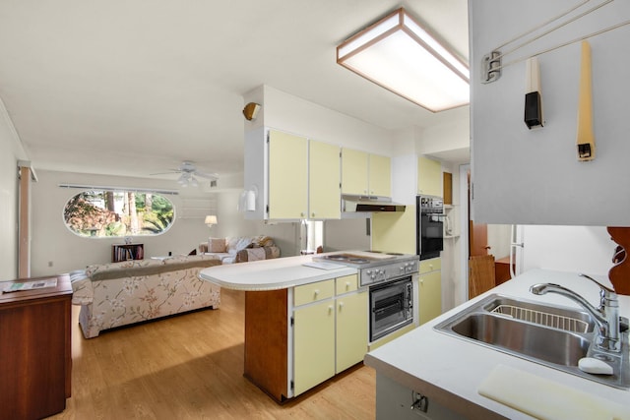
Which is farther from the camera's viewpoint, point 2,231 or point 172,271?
point 172,271

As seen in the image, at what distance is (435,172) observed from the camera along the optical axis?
3.59 m

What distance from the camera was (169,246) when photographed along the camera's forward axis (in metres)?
8.00

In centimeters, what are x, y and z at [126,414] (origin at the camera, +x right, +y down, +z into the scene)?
(-132, 143, 203)

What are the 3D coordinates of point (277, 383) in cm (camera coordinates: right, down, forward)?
(-28, 129, 216)

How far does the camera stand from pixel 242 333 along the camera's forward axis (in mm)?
3451

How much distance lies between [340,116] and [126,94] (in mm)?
1916

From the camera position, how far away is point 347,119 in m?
3.00

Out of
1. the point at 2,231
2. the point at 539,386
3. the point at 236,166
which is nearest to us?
the point at 539,386

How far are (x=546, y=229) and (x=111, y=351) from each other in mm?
4300

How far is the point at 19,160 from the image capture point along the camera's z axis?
4.14 meters

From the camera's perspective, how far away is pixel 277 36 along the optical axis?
65.9 inches

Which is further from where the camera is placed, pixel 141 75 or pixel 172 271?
pixel 172 271

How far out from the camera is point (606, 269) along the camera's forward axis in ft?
7.20

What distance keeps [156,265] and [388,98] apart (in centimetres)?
341

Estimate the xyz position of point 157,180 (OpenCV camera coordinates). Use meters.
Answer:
(-4.28, -0.80, 7.88)

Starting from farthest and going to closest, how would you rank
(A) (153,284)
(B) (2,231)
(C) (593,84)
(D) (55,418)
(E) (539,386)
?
(A) (153,284) > (B) (2,231) > (D) (55,418) > (E) (539,386) > (C) (593,84)

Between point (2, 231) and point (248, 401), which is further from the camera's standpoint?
point (2, 231)

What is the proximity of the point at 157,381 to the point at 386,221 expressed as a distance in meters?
2.79

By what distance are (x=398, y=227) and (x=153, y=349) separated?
2977mm

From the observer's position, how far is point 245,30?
1.62 metres

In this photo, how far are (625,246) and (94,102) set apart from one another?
397cm

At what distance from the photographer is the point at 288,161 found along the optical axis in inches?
96.3
